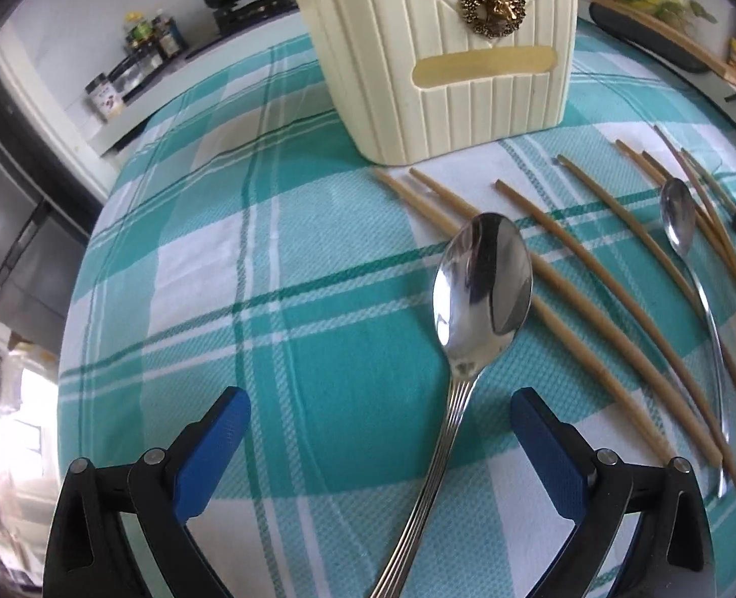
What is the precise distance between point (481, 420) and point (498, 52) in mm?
180

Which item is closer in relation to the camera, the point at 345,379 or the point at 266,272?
the point at 345,379

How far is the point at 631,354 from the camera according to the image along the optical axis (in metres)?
0.096

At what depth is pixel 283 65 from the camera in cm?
33.6

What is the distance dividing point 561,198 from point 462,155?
66mm

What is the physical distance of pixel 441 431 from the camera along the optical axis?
0.109 metres

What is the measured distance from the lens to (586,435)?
92mm

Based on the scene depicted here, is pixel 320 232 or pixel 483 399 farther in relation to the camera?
pixel 320 232

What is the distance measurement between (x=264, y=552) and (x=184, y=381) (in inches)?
3.81

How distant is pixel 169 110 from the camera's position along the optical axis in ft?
1.297

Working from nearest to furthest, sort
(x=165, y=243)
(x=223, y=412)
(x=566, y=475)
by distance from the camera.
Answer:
(x=566, y=475)
(x=223, y=412)
(x=165, y=243)

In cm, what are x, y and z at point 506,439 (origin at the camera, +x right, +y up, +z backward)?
(5.2, -5.4, -10.1)

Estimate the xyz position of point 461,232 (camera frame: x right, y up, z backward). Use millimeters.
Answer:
(39, 28, -124)

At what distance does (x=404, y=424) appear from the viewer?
11.4cm

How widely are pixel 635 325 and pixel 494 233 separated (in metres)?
0.083

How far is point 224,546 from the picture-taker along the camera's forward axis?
100 millimetres

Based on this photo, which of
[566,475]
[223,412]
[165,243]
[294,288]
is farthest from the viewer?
[165,243]

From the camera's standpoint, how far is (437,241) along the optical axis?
14.7 centimetres

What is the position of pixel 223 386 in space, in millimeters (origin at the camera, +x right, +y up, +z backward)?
(-72, -43, -138)

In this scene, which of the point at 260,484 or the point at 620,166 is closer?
the point at 260,484

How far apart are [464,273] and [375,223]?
62 mm

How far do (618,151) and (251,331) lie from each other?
0.876 feet

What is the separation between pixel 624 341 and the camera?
0.099m
